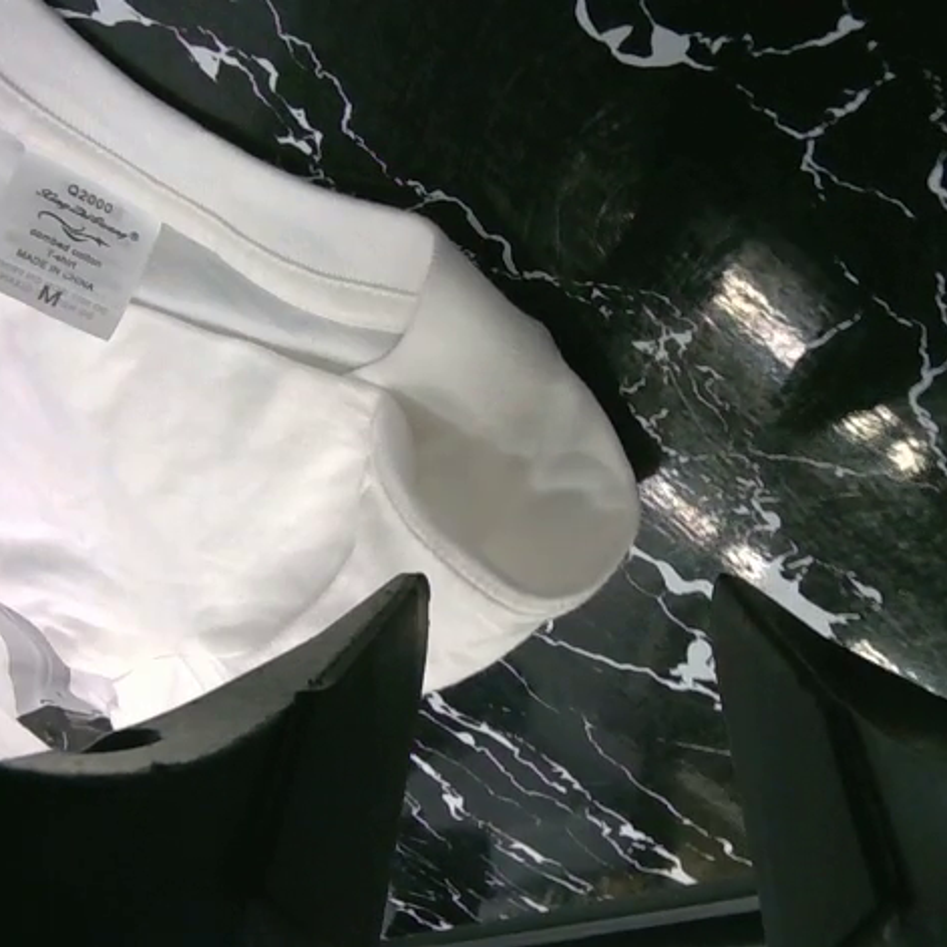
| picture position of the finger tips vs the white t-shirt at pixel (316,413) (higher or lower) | lower |
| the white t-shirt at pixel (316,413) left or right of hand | left |
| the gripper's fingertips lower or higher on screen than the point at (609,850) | higher |
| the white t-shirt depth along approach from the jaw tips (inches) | 2.2 |
